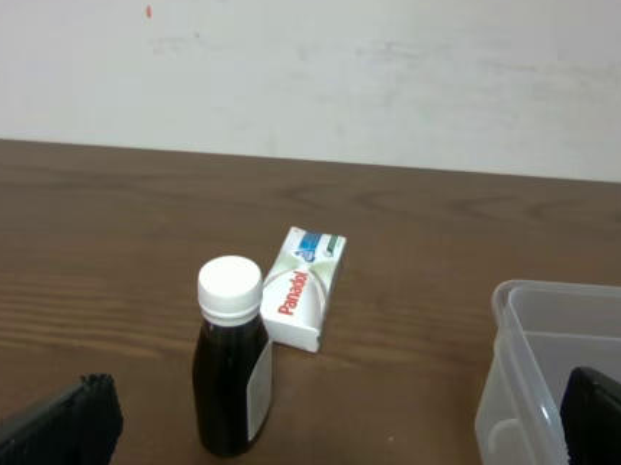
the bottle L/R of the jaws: Left
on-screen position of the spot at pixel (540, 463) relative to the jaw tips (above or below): Below
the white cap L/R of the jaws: Left
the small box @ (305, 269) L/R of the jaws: Left
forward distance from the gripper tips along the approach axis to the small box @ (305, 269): 25 centimeters
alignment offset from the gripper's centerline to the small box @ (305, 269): 2 centimeters left / 12 centimeters down
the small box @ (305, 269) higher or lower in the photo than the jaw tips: Higher
